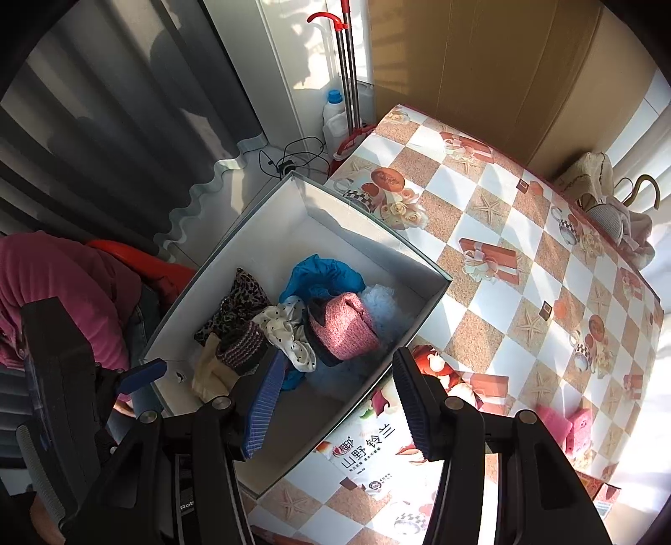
1. Tell me the distance from the viewpoint to the spot at (377, 373).
225 mm
2. What is the depth value of the spot at (352, 87)?
601 mm
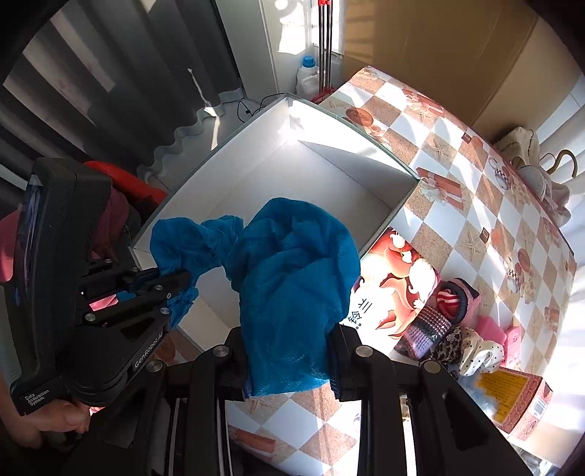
3. Tell me the distance from the viewpoint to the spot at (379, 188).
286 mm
4. What is the depth value of the spot at (348, 268)?
103 mm
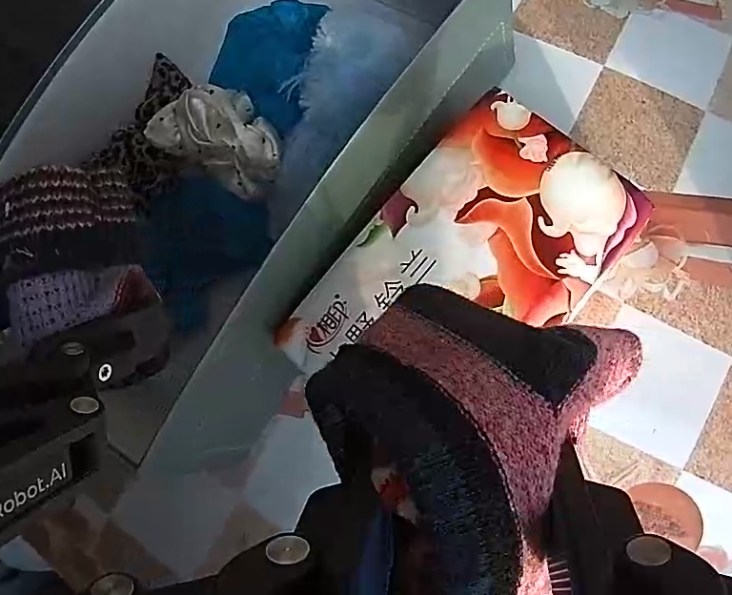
5. Tell me the distance from the viewpoint to the spot at (587, 547).
79 mm
6. What is the depth value of the spot at (86, 477)?
115 mm
